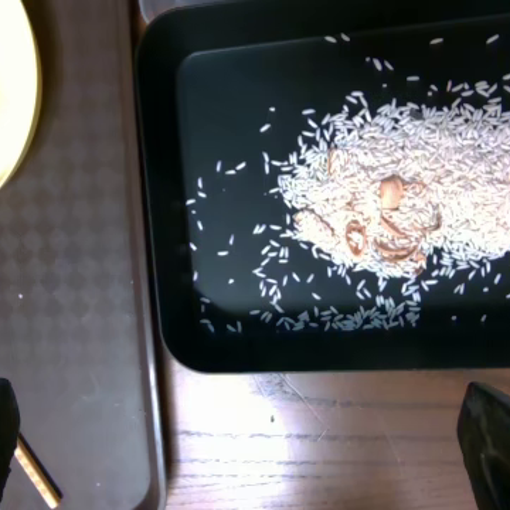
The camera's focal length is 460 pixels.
Find: distance between gripper tips and the black tray at (x=234, y=58).

approx. 8.6 inches

